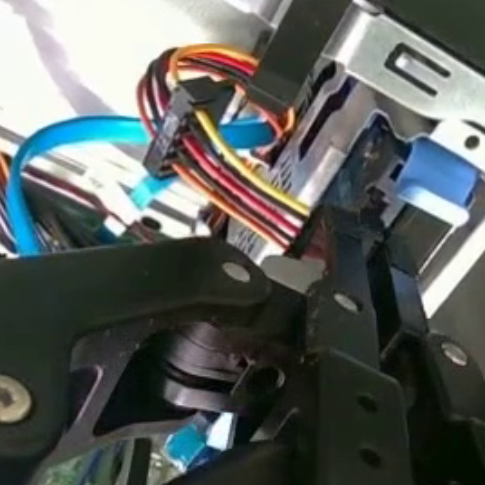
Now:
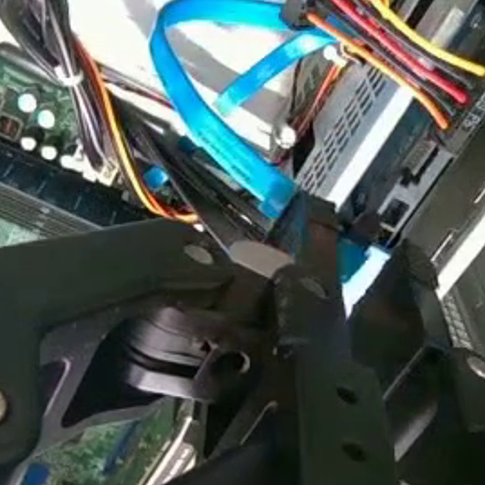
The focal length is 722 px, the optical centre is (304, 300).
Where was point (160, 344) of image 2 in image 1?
moved
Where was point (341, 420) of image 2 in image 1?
on the gripper
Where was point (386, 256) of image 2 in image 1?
hidden
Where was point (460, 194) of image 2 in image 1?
hidden
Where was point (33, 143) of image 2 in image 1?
out of view
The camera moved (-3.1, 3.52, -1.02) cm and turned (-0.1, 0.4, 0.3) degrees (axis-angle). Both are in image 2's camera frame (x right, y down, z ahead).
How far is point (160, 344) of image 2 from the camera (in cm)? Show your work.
Same point in image 1: it moved, so can't triangulate
Depth by eye ~ 10.4 cm
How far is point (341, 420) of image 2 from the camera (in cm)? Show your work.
Same point in image 1: it moves with the camera, so can't triangulate
Depth by eye ~ 8.5 cm
